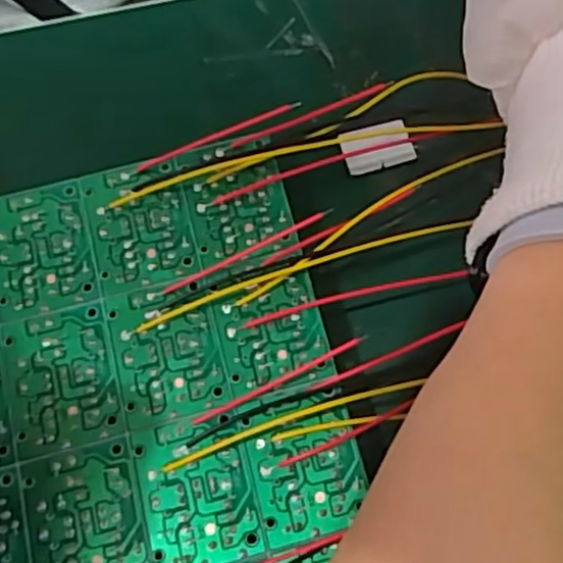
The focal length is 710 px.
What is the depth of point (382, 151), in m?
0.203
